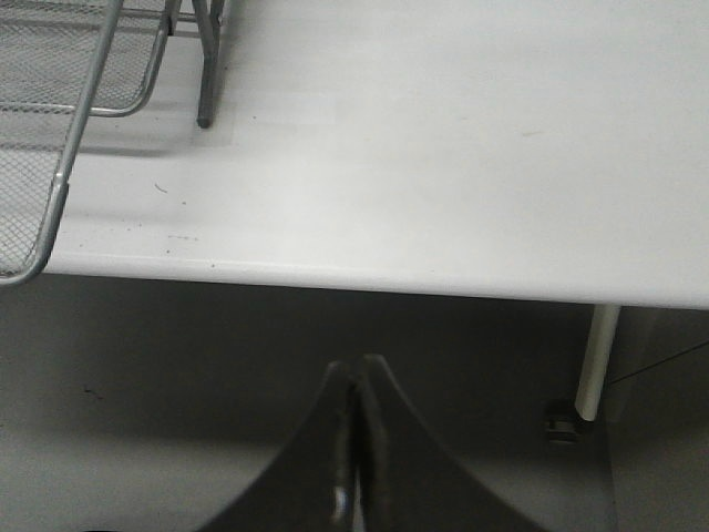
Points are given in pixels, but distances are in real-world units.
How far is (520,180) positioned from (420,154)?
7.4cm

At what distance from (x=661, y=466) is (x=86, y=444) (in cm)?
96.2

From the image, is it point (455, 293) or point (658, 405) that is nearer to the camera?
point (455, 293)

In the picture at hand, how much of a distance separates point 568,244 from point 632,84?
155 mm

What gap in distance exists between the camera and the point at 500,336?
1.095m

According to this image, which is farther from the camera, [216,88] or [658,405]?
[658,405]

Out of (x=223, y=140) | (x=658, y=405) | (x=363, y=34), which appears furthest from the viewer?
(x=658, y=405)

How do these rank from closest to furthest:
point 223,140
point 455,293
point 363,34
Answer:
point 455,293
point 223,140
point 363,34

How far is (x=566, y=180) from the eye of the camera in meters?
0.396

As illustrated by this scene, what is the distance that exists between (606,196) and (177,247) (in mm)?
302

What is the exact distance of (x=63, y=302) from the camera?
3.721 ft

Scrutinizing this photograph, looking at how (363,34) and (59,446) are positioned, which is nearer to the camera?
(363,34)

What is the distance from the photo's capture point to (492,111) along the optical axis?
42.0cm

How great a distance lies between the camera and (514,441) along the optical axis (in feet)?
3.349

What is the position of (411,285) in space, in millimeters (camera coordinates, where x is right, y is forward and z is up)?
(41, 365, -22)

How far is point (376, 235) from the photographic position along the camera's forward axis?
377mm

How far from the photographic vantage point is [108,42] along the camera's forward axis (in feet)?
0.977

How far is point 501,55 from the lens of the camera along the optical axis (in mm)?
442

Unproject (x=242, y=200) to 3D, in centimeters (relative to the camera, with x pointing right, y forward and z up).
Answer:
(-7.7, 38.6, 3.8)

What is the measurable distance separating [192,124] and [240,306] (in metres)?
0.736

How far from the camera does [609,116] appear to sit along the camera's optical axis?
419mm

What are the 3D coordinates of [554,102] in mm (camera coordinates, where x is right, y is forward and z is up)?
(157, 424, 116)

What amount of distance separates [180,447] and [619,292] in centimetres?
89.9
